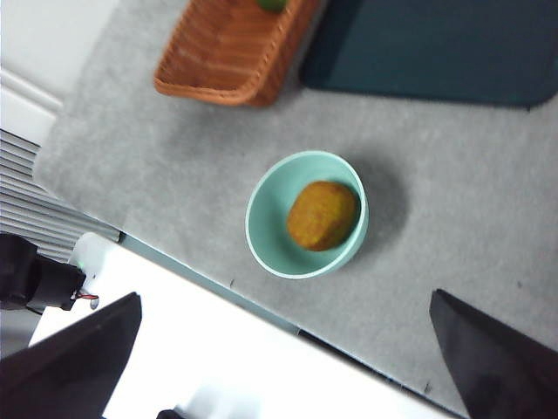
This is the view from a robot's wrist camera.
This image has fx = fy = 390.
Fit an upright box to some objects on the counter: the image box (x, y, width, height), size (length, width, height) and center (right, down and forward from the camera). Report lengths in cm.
1. mint green bowl: [245, 151, 124, 128]; [11.6, 11.6, 5.6]; [3.4, 1.0, 37.4] cm

